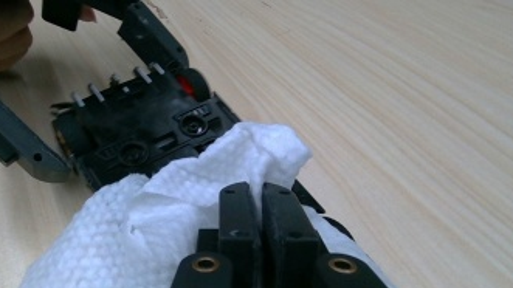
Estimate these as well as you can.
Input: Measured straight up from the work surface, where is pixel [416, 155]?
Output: Pixel [416, 155] is 0.0 inches above the work surface.
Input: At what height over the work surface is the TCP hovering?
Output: The fingertips are 1.5 inches off the work surface.
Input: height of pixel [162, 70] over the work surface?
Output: Measured up from the work surface, pixel [162, 70] is at 1.4 inches.
